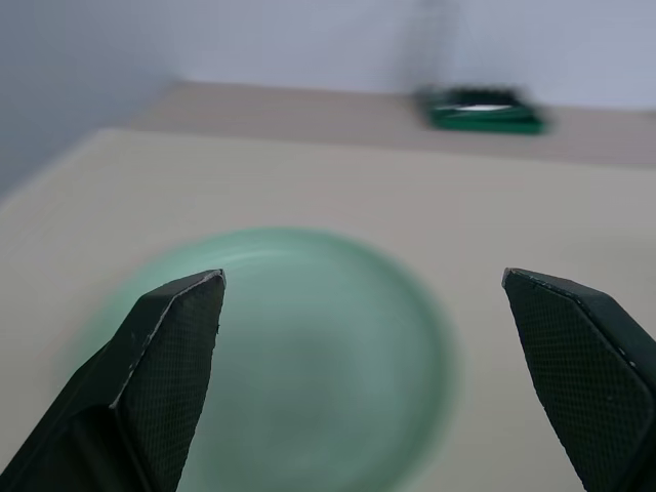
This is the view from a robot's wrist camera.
How much further from the lens than the surface at column 126, row 333 is the surface at column 376, row 426? (Unit: millimetres) Answer: The surface at column 376, row 426 is 123 mm farther back.
How much further from the lens than the surface at column 359, row 454 is the surface at column 352, row 294? (Unit: millimetres) Answer: The surface at column 352, row 294 is 82 mm farther back.
How much further from the lens than the surface at column 533, row 285 is the surface at column 423, row 437? (Unit: millimetres) Answer: The surface at column 423, row 437 is 95 mm farther back.
Depth reading at the surface at column 124, row 365? (Unit: millimetres) Answer: I'd estimate 60 mm.
